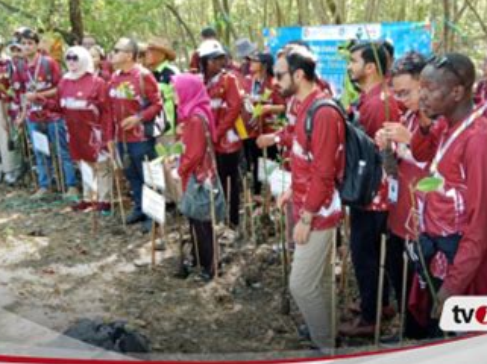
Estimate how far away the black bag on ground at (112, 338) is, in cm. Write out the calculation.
Opposite edges: (64, 332), (150, 350)
Physical span ≈ 37.0 cm
Span in the image = √((150 - 64)² + (350 - 332)²) = 88 px
Focal length ≈ 620 px
Depth = focal length × physical span / span in the image = 620 × 37.0 / 88 = 260.7 cm
